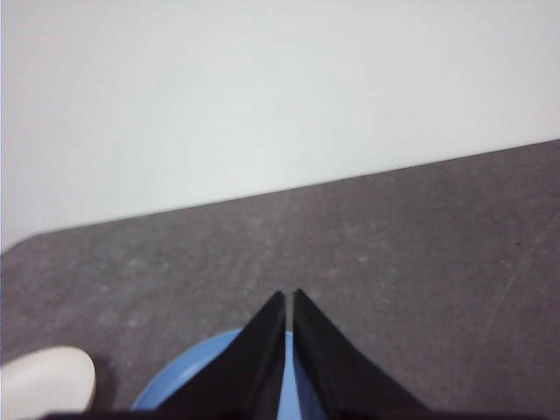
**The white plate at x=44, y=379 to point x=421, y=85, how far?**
~27.5 inches

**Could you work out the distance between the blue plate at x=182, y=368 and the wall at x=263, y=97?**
~19.2 inches

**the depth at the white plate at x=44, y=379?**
~18.3 inches

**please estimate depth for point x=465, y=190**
~24.9 inches

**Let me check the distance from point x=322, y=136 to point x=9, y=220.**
~30.5 inches

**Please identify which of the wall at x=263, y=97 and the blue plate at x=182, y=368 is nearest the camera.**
The blue plate

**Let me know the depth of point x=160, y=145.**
~31.6 inches

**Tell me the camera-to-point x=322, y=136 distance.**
~29.6 inches

